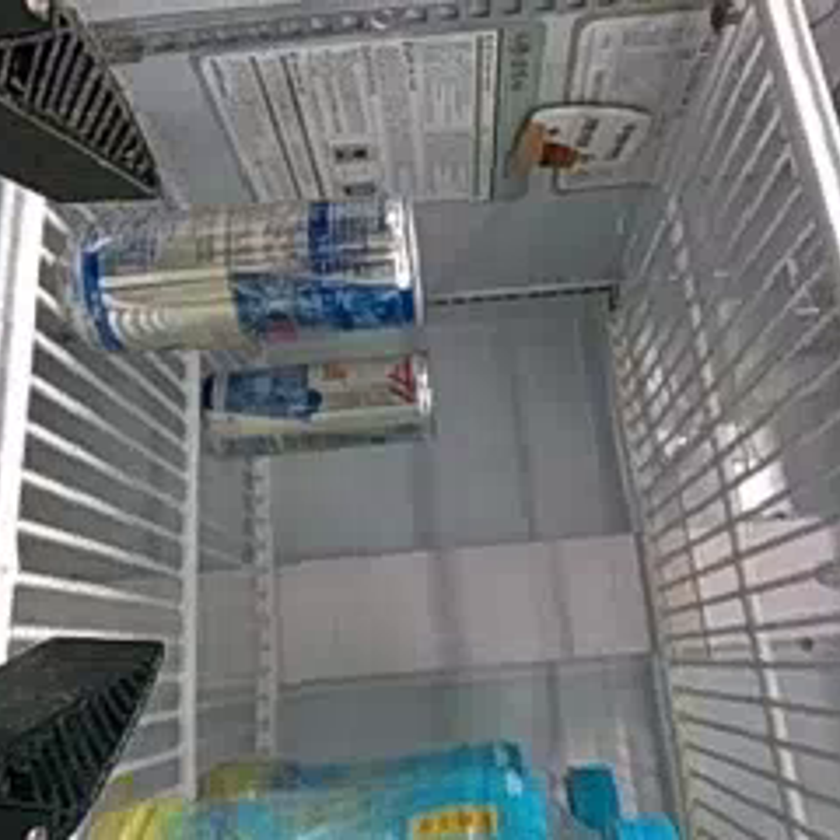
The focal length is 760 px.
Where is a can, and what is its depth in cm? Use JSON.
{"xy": [327, 407], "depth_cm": 42.5}
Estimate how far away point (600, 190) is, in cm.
47.0
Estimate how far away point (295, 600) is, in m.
0.548
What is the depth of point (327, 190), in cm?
45.2
